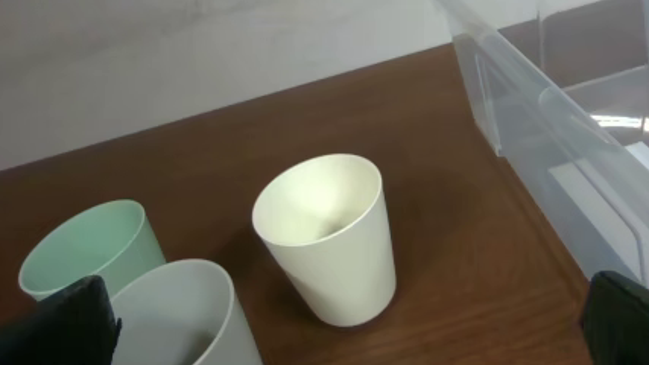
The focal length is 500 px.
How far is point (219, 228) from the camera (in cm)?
42.2
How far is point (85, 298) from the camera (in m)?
0.09
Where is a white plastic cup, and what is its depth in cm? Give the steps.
Position in the image: (319, 224)
Edges: (310, 161), (336, 324)
Apparent size = √((336 - 310)² + (324 - 161)²) = 165 px
Physical size ≈ 10.0 cm
Depth = focal length × physical size / apparent size = 500 × 10.0 / 165 = 30.3 cm
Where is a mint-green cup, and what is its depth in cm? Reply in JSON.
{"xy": [101, 245], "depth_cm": 33.8}
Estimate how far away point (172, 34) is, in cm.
59.3
